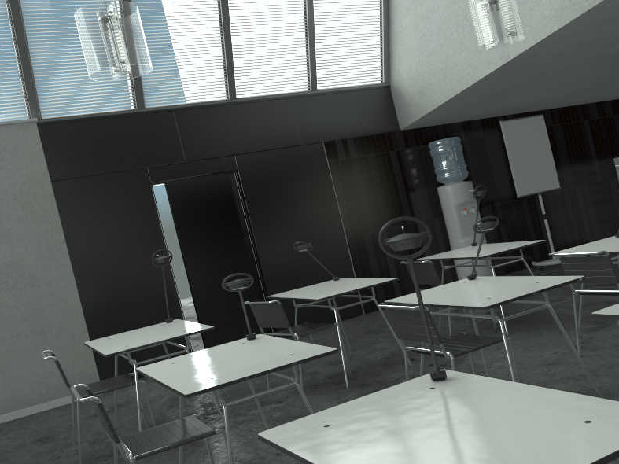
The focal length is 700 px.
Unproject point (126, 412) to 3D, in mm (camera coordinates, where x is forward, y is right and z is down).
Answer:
(5459, -1430, 1407)

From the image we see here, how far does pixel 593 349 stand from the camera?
4.65 metres

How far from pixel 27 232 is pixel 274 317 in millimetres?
2553

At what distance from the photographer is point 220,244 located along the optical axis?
706 centimetres

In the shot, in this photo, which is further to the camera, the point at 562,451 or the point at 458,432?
the point at 458,432

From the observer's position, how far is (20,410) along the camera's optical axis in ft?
19.7

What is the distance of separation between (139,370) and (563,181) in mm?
7433

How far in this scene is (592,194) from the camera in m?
9.61

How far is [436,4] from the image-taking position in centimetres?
728

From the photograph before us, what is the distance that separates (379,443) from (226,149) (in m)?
5.71

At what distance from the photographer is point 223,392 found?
5.50m

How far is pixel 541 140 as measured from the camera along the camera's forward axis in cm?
870

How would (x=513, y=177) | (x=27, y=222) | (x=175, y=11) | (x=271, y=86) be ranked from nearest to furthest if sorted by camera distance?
(x=27, y=222) → (x=175, y=11) → (x=271, y=86) → (x=513, y=177)

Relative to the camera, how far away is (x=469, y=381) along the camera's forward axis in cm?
217

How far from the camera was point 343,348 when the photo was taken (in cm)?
522

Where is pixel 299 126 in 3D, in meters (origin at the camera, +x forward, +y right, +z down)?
(7.65, -0.11, -1.16)

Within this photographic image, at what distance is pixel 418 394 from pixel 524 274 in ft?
22.3

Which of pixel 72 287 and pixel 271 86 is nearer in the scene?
pixel 72 287

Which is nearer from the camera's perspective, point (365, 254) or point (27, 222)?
point (27, 222)

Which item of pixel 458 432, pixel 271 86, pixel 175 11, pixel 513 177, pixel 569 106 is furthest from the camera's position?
pixel 569 106

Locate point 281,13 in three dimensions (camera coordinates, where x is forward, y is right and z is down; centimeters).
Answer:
(738, -30, -232)

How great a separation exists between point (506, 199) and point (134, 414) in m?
5.54

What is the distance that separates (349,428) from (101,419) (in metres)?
1.45
